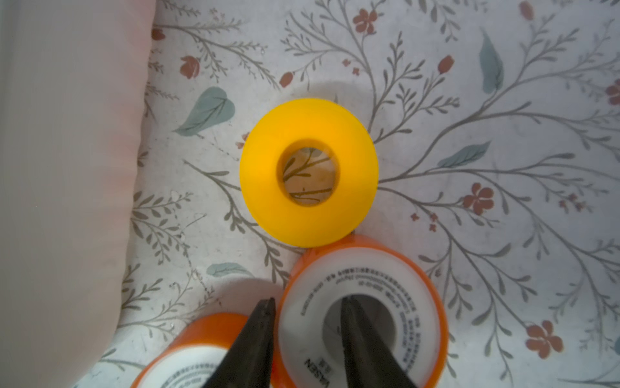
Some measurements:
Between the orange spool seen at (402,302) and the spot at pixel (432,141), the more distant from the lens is the spot at pixel (432,141).
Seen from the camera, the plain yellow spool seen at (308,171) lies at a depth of 11.6 cm.
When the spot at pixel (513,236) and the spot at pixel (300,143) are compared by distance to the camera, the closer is the spot at pixel (300,143).
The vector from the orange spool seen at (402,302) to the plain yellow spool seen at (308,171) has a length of 6.9 cm.
